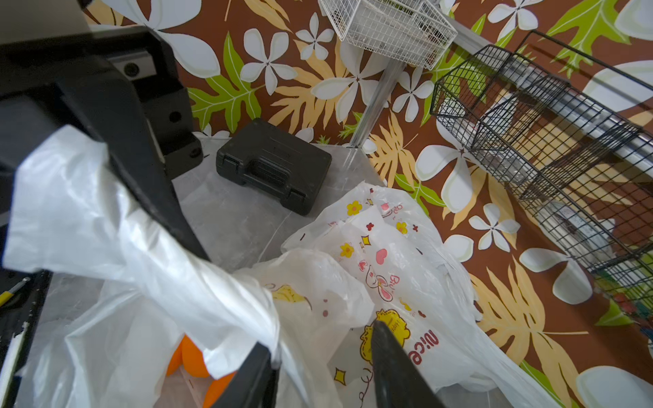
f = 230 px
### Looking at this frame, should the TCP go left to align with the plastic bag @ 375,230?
No

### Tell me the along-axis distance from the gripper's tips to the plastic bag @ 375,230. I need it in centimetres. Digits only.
33.8

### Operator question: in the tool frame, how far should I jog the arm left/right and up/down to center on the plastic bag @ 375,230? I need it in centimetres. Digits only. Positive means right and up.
[10.0, -16.9]

